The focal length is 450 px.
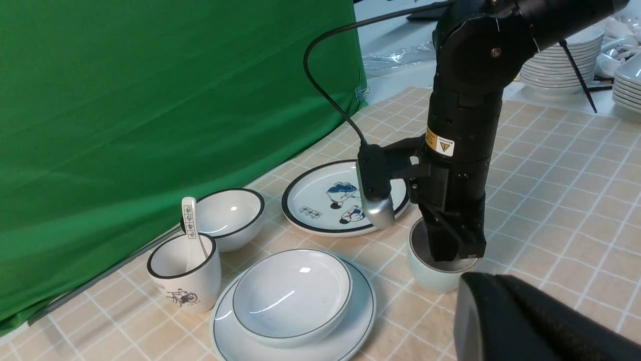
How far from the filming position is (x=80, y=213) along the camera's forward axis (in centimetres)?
59.4

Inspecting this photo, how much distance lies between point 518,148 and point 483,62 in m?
0.46

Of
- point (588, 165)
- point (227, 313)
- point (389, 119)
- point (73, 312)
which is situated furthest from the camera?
point (389, 119)

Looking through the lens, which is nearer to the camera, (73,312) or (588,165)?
(73,312)

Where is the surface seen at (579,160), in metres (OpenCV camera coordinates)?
(0.386, -0.039, 0.682)

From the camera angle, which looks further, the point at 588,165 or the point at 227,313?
the point at 588,165

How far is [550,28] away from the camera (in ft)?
1.03

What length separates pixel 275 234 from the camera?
2.087 feet

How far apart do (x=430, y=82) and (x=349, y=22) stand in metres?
0.27

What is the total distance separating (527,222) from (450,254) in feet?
0.61

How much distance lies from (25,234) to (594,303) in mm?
647

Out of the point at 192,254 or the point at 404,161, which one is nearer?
the point at 404,161

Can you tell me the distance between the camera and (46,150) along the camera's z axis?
54.8cm

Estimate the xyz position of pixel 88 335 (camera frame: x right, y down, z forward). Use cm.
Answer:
(-27.0, 17.3, 52.6)

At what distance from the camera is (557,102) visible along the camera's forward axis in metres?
0.85

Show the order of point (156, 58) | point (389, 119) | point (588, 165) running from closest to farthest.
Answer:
point (156, 58)
point (588, 165)
point (389, 119)

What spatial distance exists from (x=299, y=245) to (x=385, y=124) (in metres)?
0.38

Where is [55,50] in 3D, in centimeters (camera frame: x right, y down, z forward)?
(-30.9, -15.7, 52.6)

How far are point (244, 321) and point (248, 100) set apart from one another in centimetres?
40.0

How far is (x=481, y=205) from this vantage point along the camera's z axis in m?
0.42

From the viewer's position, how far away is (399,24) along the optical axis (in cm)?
149.1

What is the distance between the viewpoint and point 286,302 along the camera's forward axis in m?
0.50

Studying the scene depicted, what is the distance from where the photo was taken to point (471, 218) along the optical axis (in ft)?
1.38
